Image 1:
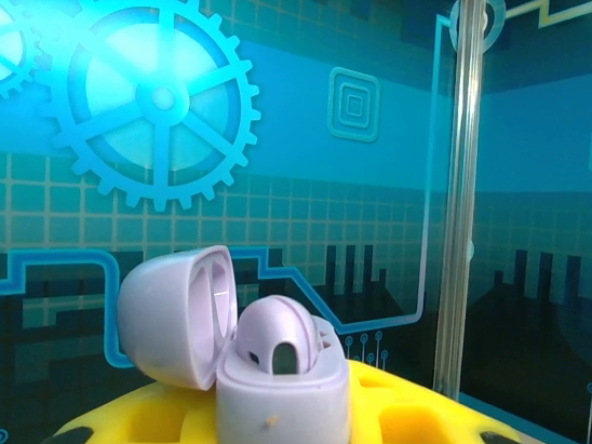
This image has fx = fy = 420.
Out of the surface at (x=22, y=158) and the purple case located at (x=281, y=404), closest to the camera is the purple case located at (x=281, y=404).
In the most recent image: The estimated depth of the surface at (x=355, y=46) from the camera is 28.5 inches.
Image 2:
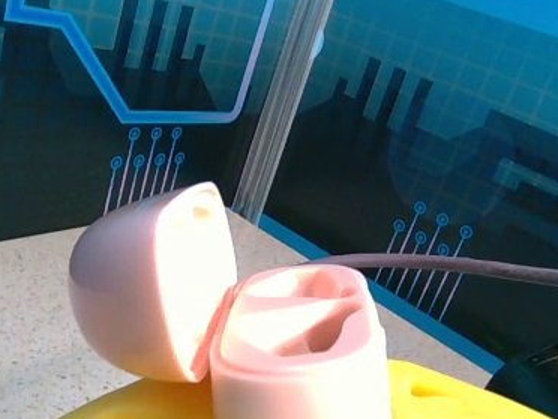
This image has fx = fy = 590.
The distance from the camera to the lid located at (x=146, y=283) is 2.6 inches.
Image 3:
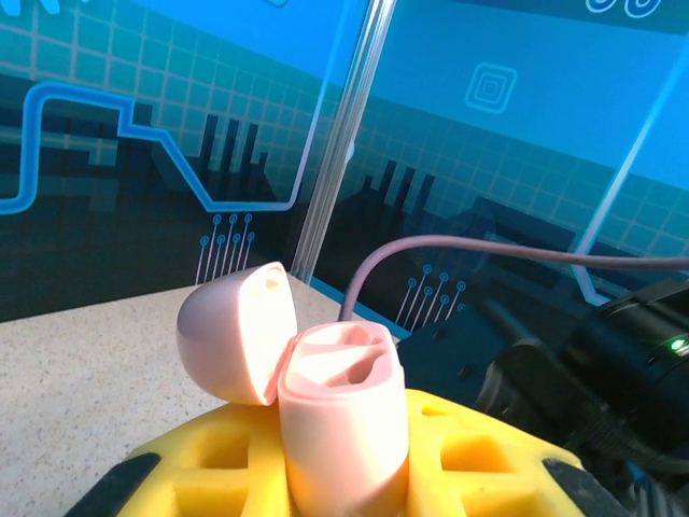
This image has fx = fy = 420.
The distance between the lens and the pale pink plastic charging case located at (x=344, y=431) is 2.2 inches.
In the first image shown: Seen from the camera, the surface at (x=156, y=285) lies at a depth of 2.5 inches.
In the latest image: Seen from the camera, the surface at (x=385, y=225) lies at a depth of 34.0 inches.
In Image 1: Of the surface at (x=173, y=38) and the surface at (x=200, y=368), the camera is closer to the surface at (x=200, y=368).
